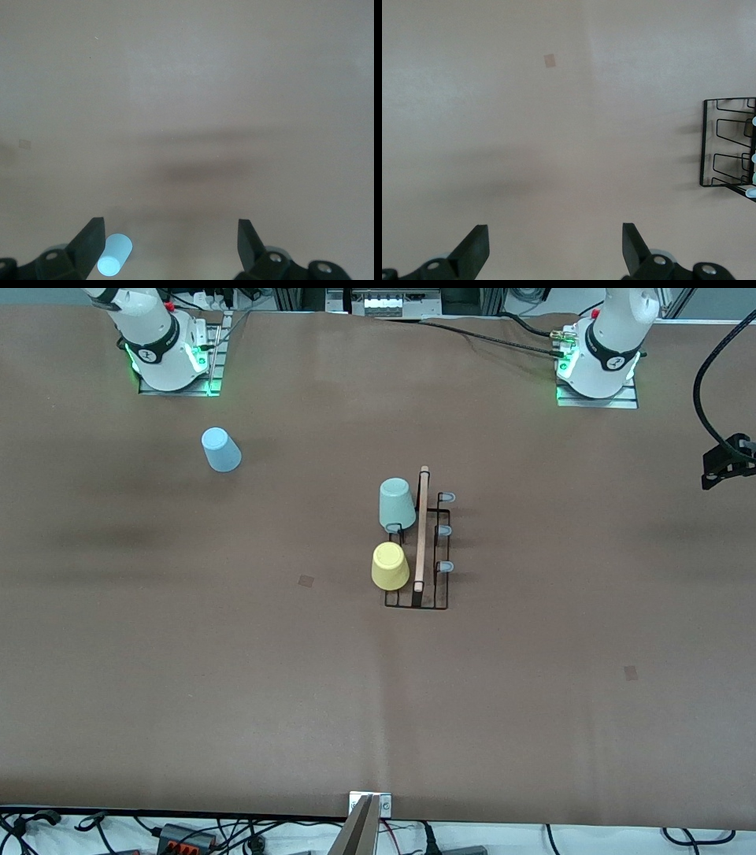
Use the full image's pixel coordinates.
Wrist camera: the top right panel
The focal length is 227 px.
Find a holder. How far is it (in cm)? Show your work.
Pixel: (727, 143)
Edge pixels: (726, 186), (730, 98)
Span in pixels = sqrt((730 - 726)^2 + (186 - 98)^2) = 88 px
Real span: about 22.8 cm
Distance from the camera = focal length * real span / span in pixels = 227 * 22.8 / 88 = 58.8 cm
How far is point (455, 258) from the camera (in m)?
0.11
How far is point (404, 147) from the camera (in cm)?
57.5
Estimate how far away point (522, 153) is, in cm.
57.8
